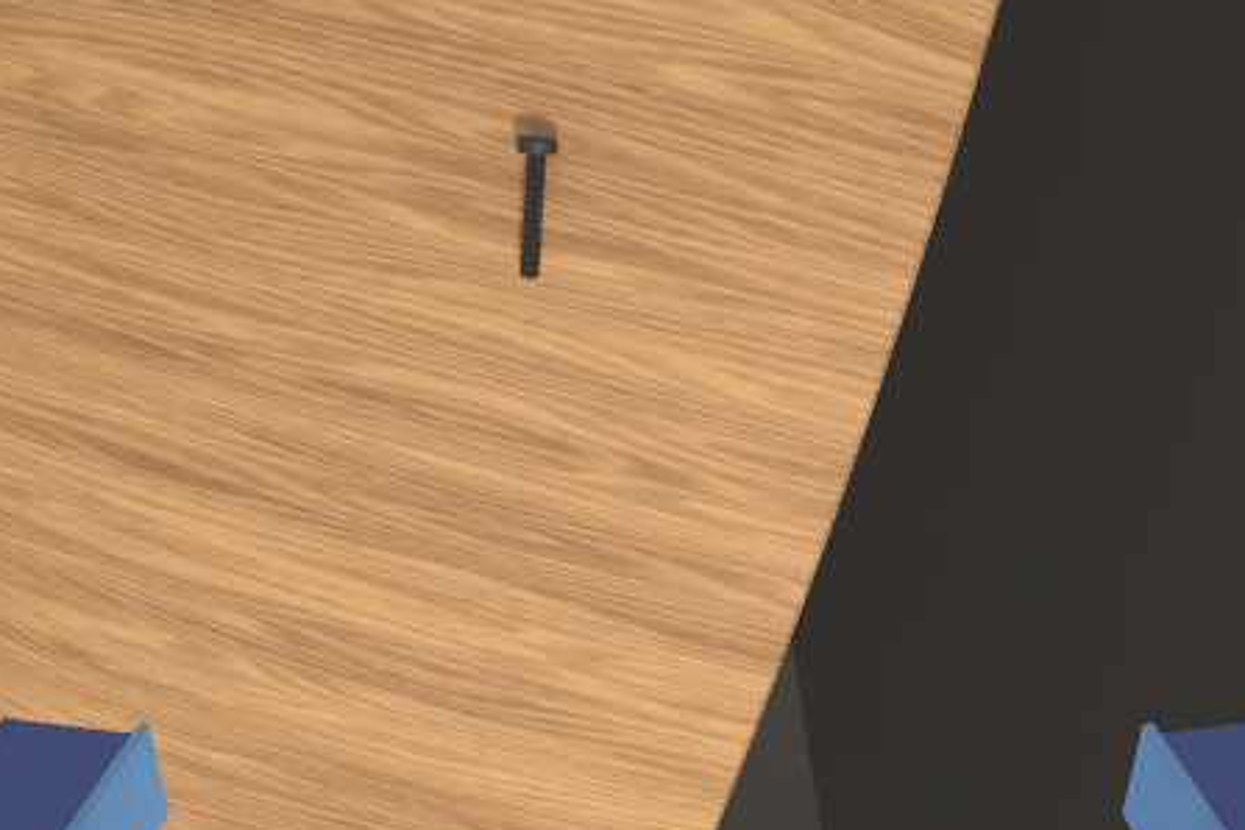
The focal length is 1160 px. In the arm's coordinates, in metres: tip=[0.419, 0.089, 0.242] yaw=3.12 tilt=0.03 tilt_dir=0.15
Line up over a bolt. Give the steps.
Bolt: pixel (533, 199)
Where the gripper would land: (675, 248)
Gap right in the image ≈ -0.038 m
Gap up in the image ≈ 0.015 m
Image right, in the arm's axes = (cos(yaw), sin(yaw)) = (cos(3.12), sin(3.12)) = (-1.000, 0.022)
Image up, in the arm's axes = (-sin(yaw), cos(yaw)) = (-0.022, -1.000)
Move = gap right × image right + gap up × image up = -0.038 × (-1.000, 0.022) + 0.015 × (-0.022, -1.000) = (0.038, -0.016) m
New position = tip + move = (0.419, 0.089) + (0.038, -0.016) = (0.457, 0.073) m
Distance to move = √(0.038² + (-0.016)²) = 0.041 m
Already lined up (within 0.02 m)? 0.041 ≥ 0.02, so no
